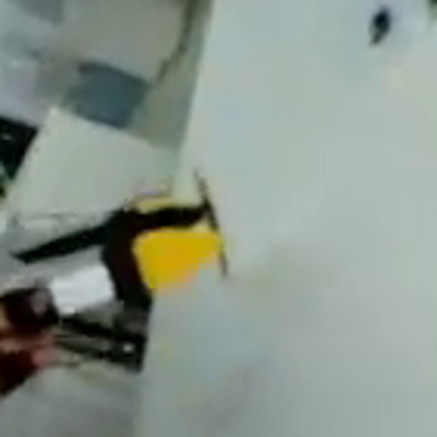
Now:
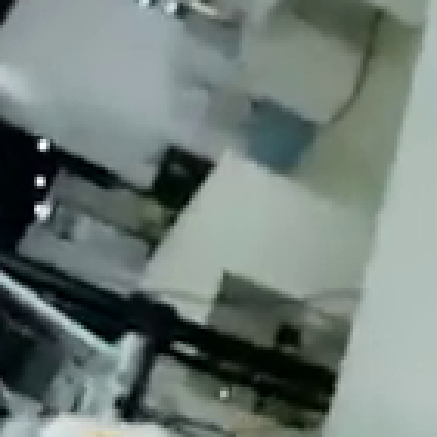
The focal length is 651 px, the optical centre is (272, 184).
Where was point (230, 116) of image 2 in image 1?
[59, 82]
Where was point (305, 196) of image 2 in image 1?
[135, 146]
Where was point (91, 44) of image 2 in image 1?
out of view
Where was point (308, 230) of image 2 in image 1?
[138, 173]
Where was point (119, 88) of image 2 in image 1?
out of view
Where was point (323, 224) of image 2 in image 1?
[152, 164]
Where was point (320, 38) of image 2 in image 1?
out of view
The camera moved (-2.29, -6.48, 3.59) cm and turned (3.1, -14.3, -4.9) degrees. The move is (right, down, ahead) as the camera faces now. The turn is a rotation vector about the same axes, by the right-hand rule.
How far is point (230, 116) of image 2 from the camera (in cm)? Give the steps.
Match in image 1: (59, 82)
Lens distortion: too large to triangulate
Estimated depth ≈ 446.6 cm
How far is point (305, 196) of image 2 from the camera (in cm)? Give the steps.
Match in image 1: (135, 146)
Lens distortion: small
Corrected for the turn = (135, 146) rotated by (-3.1, 14.3, 4.9) degrees = (302, 177)
Disparity in y = 177 - 196 = -19 px
Pixels from centre = 177 - 184 = -7 px
Depth = (focal length * move down - pixels from centre * move ahead) / disparity = (651 * (-6.48) - (-7) * 3.59) / (-19) = (-4218.48 - (-25.13)) / (-19) = -4193.35 / (-19) = 220.7 cm
